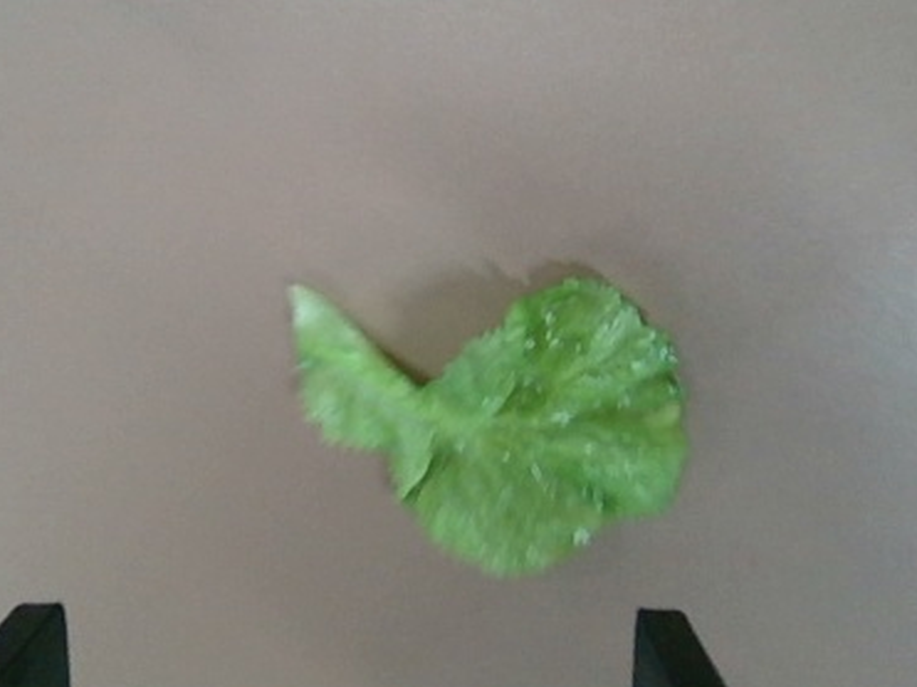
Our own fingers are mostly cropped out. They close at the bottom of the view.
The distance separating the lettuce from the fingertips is 21.9 cm.
